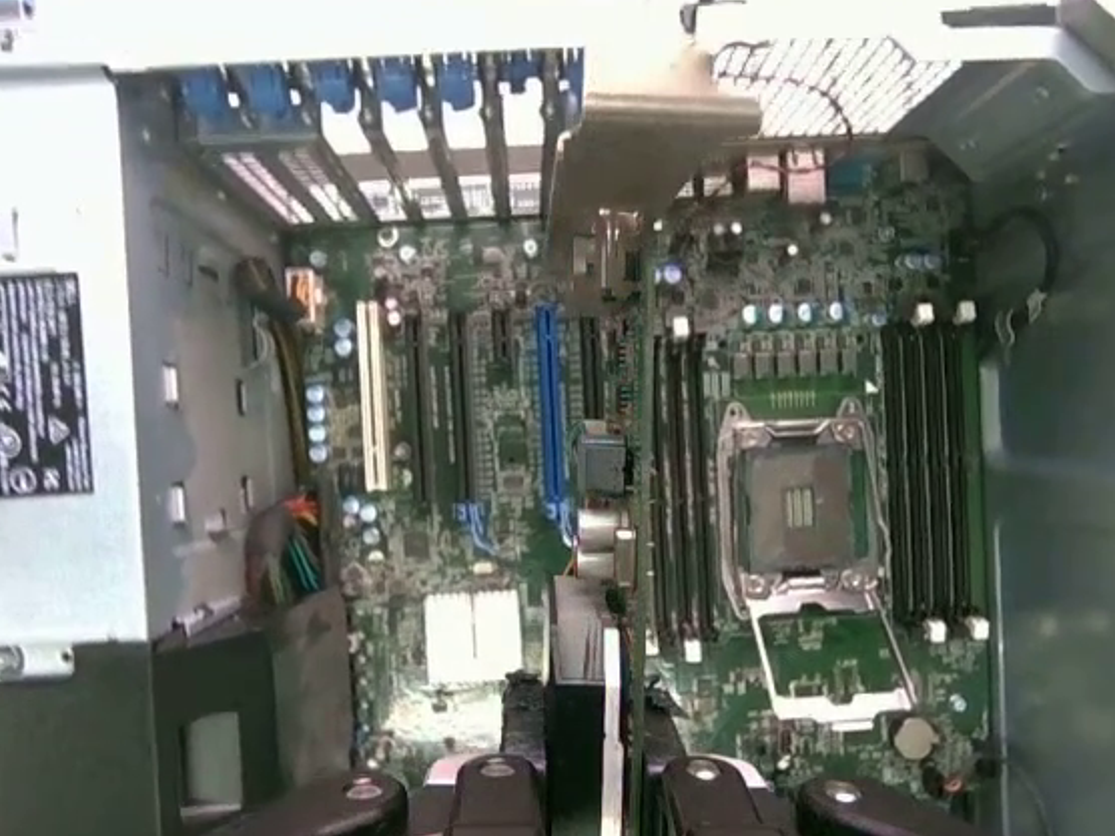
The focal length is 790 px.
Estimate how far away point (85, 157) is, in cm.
22.5
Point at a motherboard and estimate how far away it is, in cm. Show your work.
Location: (761, 420)
Edge pixels: (324, 516), (979, 474)
Span in pixels = sqrt((979 - 324)^2 + (516 - 474)^2) = 656 px
Actual span ≈ 31.0 cm
Depth = focal length * actual span / span in pixels = 790 * 31.0 / 656 = 37.3 cm
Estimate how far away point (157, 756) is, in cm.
22.7
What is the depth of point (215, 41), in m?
0.219
